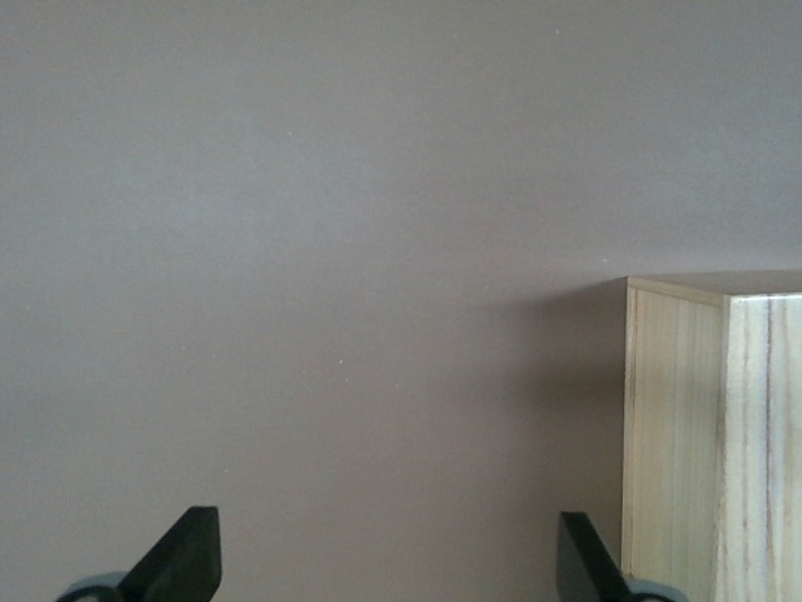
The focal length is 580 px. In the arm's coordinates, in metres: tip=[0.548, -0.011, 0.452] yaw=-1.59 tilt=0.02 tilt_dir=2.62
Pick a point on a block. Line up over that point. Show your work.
Block: at (758, 485)
Spot straight below the gripper: (421, 340)
Offset right in the image ≈ 0.250 m
Offset up in the image ≈ -0.086 m
Image right, in the arm's axes = (cos(yaw), sin(yaw)) = (cos(-1.59), sin(-1.59)) = (-0.019, -1.000)
Image up, in the arm's axes = (-sin(yaw), cos(yaw)) = (1.000, -0.019)
Move = offset right · image right + offset up · image up = 0.250 · (-0.019, -1.000) + (-0.086) · (1.000, -0.019) = (-0.091, -0.248) m
Target = tip + move = (0.548, -0.011) + (-0.091, -0.248) = (0.457, -0.259) m
Length of the move = √((-0.091)² + (-0.248)²) = 0.264 m
Lined up to begin with (within 0.02 m)? 0.264 ≥ 0.02, so no
